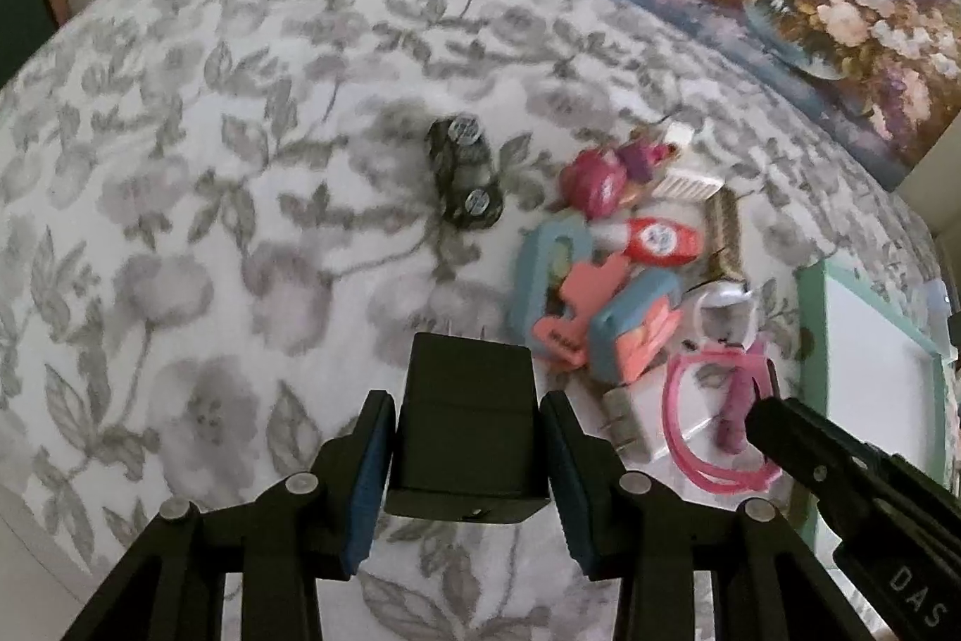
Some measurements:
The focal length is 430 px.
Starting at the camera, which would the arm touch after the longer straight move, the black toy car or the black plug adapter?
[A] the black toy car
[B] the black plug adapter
[A]

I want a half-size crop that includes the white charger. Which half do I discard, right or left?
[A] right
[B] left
[B]

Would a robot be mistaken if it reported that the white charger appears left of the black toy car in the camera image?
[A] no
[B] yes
[B]

